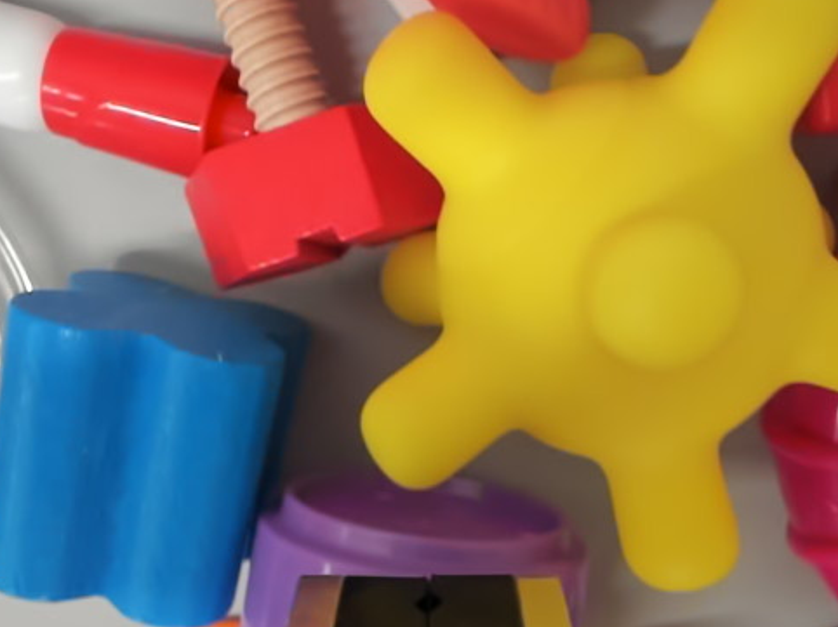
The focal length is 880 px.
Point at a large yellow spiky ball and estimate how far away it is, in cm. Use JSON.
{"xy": [651, 283], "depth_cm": 8.4}
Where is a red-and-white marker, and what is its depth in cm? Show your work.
Pixel: (51, 73)
Endpoints: (54, 133), (79, 30)
Size in the image = √((79 - 54)² + (133 - 30)²) = 106 px
Real size ≈ 1.5 cm
Distance from the camera = focal length × real size / size in the image = 880 × 1.5 / 106 = 12.5 cm
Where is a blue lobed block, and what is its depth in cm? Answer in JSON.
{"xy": [127, 447], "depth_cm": 11.9}
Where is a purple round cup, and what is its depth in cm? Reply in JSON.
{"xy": [416, 544], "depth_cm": 10.9}
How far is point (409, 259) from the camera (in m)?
0.130
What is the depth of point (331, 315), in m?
0.146
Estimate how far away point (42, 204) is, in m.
0.139
